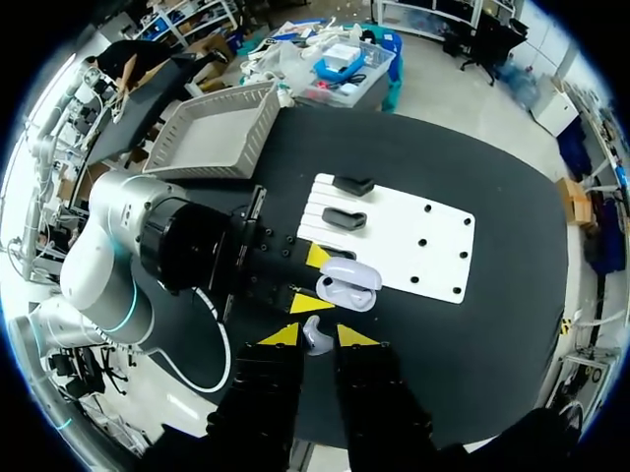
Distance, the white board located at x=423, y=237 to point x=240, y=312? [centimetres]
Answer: They're about 34.1 cm apart.
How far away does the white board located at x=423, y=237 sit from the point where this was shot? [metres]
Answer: Close to 0.308 m.
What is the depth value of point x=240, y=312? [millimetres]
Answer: 344 mm from the camera.
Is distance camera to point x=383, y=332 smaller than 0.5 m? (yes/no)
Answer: yes
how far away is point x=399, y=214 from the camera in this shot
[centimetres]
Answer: It's 32.1 cm away.
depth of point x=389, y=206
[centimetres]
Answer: I'd estimate 32.5 cm.
